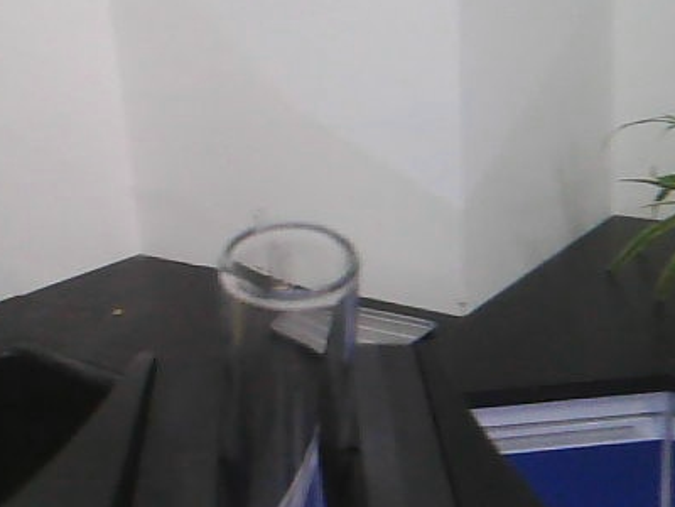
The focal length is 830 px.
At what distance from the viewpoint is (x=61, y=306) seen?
1341 mm

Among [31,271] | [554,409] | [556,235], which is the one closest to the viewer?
[554,409]

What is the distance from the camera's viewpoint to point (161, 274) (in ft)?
4.851

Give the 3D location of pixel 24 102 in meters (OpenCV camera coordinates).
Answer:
(-0.528, -0.254, 1.367)

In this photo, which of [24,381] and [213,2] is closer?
[24,381]

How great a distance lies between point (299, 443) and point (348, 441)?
0.041ft

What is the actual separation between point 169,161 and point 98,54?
0.762 ft

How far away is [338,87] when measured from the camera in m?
1.254

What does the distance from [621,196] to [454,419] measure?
1.761m

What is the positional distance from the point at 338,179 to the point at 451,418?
3.980ft

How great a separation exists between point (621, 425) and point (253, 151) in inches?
27.18

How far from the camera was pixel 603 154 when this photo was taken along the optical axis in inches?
66.66

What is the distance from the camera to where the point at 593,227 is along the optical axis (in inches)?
66.03

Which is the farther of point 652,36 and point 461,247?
point 652,36

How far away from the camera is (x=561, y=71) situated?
1456 millimetres

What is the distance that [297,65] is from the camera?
1.286 meters

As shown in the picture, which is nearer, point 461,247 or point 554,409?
point 554,409

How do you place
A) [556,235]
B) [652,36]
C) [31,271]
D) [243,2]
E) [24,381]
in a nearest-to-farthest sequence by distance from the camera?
[24,381], [243,2], [31,271], [556,235], [652,36]

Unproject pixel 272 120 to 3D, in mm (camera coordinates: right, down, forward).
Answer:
(-106, -216, 1346)

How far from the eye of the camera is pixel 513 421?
1.067m

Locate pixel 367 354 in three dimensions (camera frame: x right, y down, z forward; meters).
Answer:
(0.004, 0.012, 0.104)

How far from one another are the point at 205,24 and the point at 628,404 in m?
0.863

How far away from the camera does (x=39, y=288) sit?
1437 millimetres
